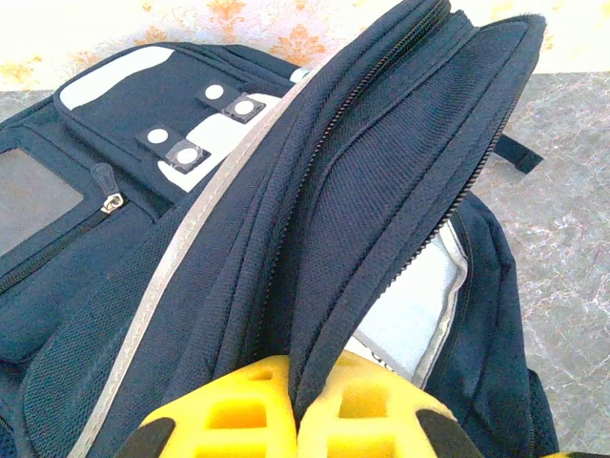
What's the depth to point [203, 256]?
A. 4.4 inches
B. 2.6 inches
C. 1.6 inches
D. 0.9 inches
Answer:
A
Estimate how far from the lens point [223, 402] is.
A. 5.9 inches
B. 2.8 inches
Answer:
B
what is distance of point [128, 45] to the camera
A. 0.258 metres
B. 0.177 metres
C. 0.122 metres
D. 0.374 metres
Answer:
D
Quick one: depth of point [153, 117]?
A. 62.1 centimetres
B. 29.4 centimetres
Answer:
B
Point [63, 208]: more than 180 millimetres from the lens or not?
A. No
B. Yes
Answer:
B
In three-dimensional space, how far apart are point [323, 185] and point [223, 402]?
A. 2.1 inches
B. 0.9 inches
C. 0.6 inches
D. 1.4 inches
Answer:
A
